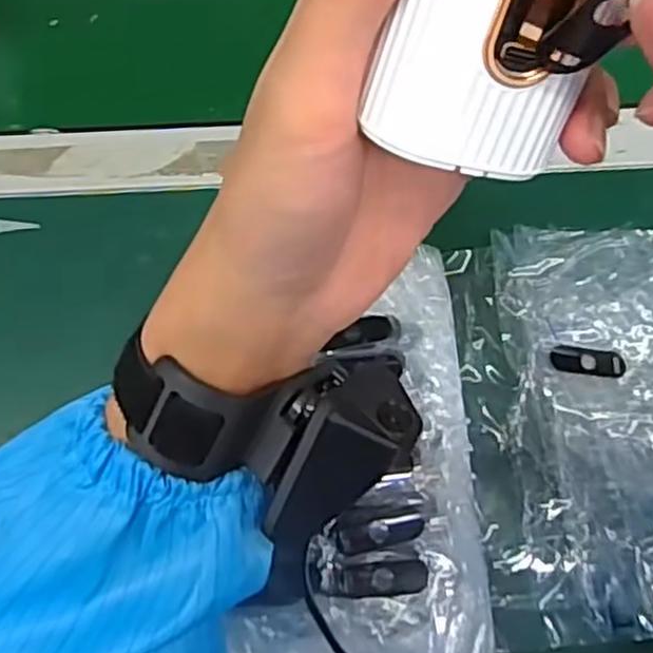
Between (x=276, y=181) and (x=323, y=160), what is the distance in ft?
0.04

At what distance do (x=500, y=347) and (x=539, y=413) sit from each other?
39mm

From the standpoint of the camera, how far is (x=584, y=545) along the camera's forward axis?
41.0 centimetres

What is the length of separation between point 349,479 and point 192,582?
0.414 ft

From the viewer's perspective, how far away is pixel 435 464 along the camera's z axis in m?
0.39

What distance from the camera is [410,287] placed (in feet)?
1.39

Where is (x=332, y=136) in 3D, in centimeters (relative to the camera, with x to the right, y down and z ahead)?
(0.2, -4.7, 17.9)

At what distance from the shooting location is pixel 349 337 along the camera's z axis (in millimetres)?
399

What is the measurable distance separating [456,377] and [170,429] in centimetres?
19.7

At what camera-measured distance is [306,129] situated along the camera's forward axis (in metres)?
0.18

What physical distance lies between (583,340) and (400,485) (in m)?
0.13

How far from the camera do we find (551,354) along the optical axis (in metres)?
0.42

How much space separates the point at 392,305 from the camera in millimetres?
415

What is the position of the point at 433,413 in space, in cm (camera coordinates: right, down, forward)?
(5.4, 3.8, 39.5)

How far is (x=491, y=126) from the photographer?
172mm

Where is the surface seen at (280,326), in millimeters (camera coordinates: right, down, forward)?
(-14, -2, 237)

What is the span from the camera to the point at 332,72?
16.7cm
